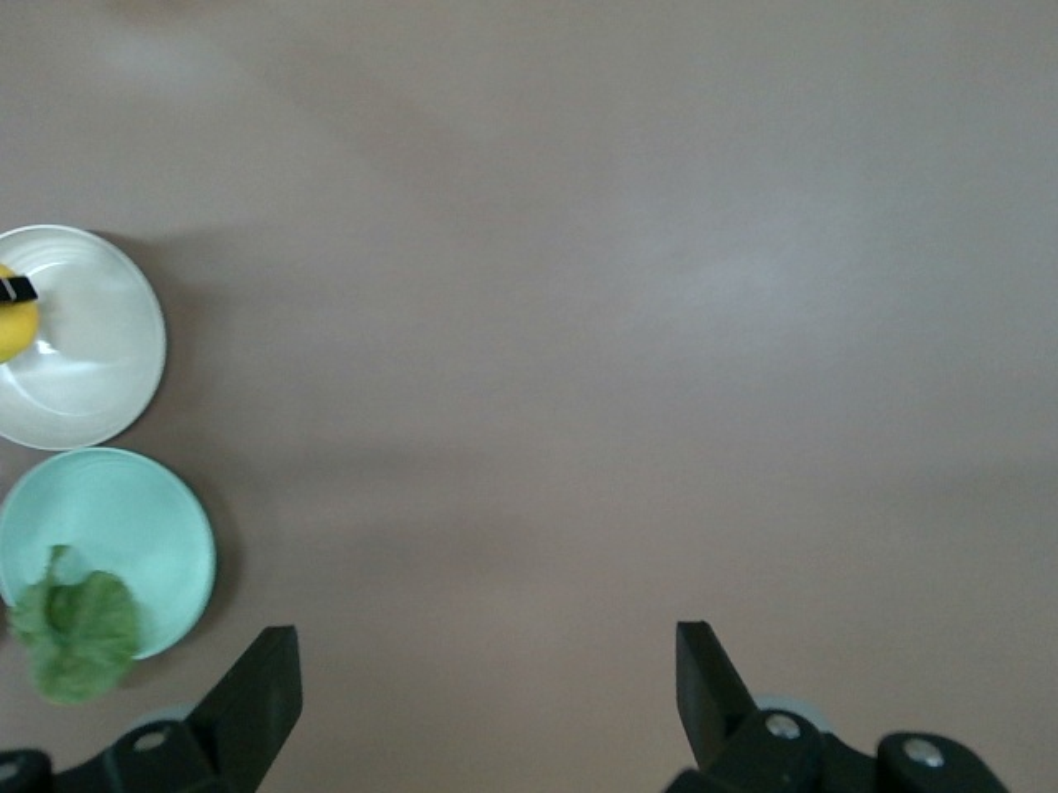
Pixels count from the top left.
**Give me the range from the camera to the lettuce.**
0.561m

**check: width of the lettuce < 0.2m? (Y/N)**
Y

